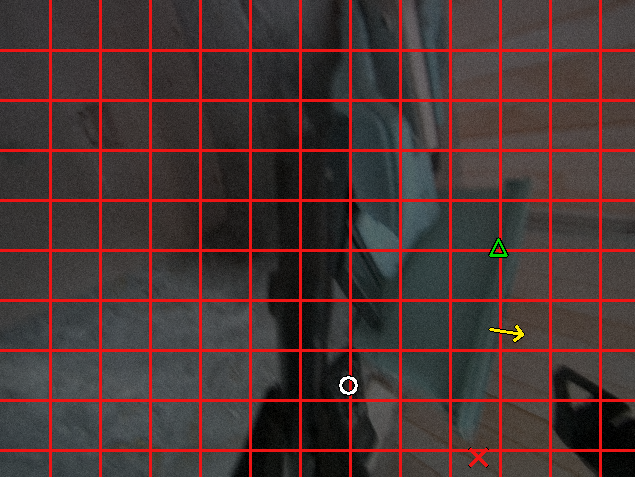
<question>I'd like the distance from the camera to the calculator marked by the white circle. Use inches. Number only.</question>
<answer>13.0</answer>
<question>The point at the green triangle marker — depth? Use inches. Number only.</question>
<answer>12.0</answer>
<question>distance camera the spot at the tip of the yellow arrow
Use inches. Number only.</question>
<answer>27.0</answer>
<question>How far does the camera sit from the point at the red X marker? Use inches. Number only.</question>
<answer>24.3</answer>
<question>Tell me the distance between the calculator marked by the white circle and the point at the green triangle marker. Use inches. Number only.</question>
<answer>9.0</answer>
